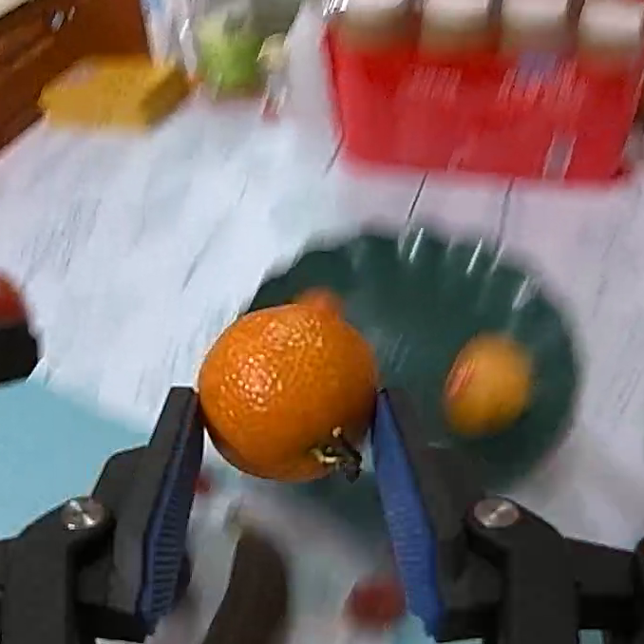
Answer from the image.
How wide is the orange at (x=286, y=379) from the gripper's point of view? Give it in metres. About 0.035 metres.
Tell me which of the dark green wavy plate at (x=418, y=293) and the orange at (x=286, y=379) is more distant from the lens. The dark green wavy plate.
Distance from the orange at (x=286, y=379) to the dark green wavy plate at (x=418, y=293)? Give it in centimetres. About 34.7 centimetres.
